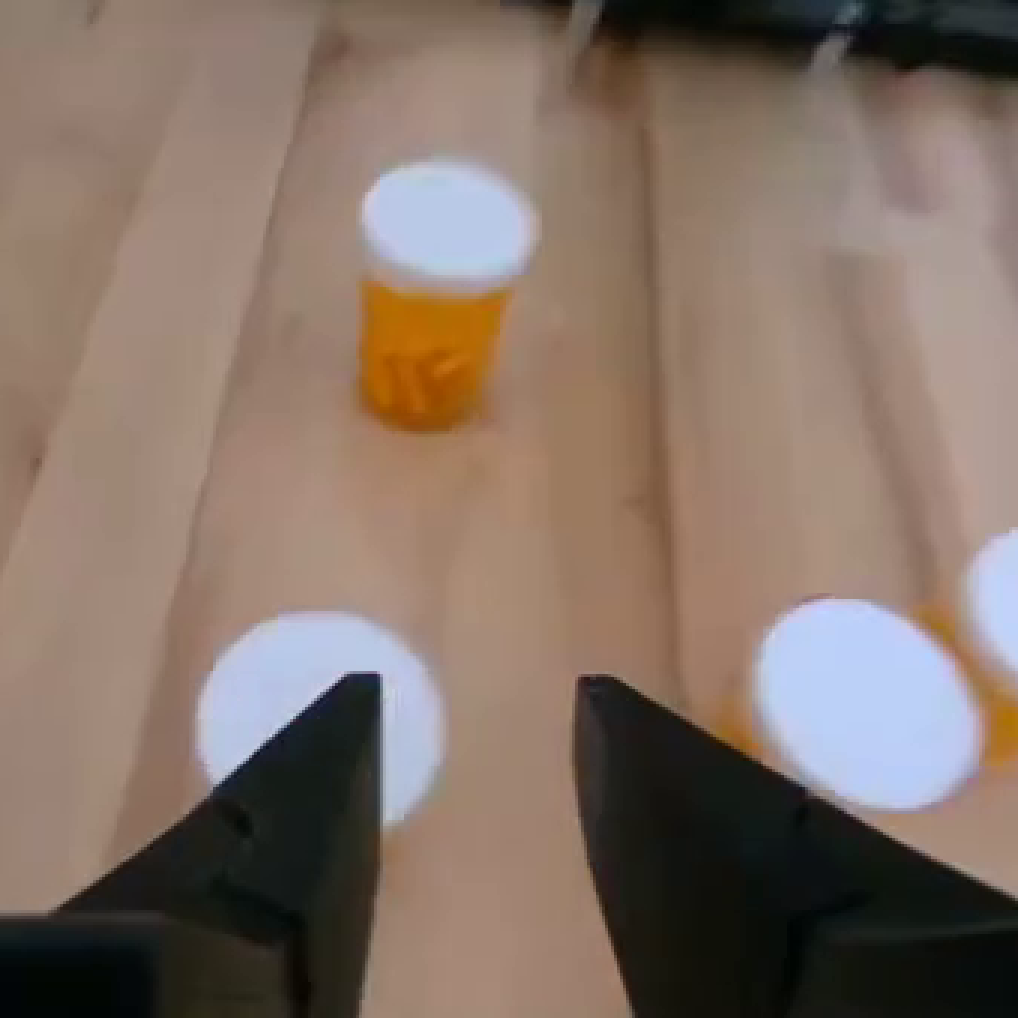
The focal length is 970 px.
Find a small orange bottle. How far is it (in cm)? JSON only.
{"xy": [447, 214], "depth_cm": 25.1}
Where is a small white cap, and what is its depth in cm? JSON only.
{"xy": [860, 690], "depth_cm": 19.1}
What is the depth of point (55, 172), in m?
0.338
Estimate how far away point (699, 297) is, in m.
0.339
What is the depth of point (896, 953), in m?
0.050
